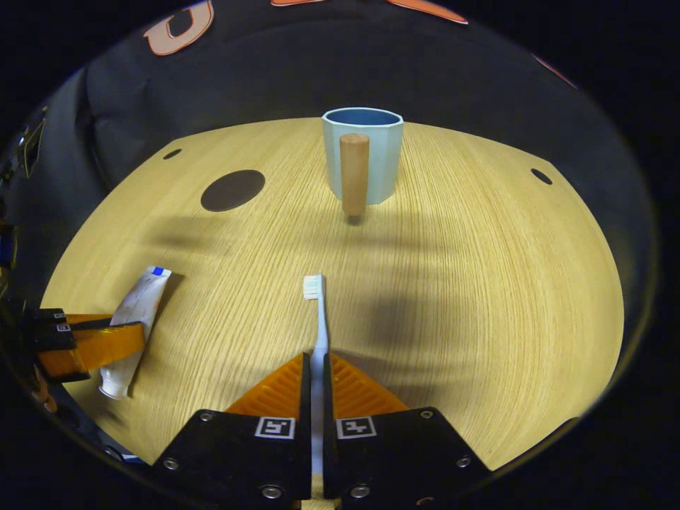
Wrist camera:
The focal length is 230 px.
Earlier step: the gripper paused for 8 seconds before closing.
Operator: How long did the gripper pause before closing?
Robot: 8 seconds
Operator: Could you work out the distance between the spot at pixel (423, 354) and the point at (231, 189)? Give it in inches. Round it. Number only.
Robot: 13
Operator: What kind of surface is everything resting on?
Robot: A light wood-grain tabletop
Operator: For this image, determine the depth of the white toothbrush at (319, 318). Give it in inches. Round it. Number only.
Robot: 7
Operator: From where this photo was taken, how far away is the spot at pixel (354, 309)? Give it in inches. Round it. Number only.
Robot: 7
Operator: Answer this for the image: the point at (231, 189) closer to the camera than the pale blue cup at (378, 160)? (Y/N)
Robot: N
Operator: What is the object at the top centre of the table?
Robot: A light blue mug
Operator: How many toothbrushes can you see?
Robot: There is one toothbrush.
